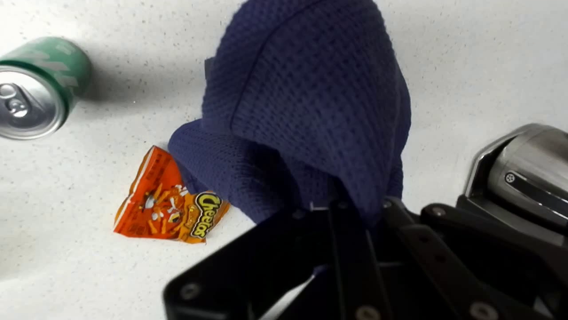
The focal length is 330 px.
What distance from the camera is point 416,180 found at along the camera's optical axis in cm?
51.5

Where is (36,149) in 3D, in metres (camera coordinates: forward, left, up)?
(0.329, 0.253, 0.012)

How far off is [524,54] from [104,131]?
0.54 m

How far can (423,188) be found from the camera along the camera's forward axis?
52.8cm

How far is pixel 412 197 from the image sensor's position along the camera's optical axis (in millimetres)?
532

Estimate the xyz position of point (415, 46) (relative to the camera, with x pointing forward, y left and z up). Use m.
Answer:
(0.396, -0.157, 0.139)

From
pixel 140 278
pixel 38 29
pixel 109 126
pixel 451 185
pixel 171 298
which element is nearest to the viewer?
pixel 171 298

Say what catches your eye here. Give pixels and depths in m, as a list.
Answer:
- orange snack bag (164, 205): 0.358 m

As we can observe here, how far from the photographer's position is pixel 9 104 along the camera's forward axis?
0.23 m

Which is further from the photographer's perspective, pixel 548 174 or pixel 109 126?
pixel 548 174

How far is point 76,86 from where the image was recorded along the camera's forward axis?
26.4 centimetres

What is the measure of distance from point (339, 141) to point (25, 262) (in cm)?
44.9

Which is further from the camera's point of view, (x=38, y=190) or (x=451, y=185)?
(x=451, y=185)

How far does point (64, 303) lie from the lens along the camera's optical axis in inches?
17.24

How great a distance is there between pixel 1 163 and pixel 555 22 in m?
0.69

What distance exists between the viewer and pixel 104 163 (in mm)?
357

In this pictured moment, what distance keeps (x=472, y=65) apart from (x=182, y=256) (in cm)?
47.2

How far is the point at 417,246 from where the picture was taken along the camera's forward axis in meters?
0.10
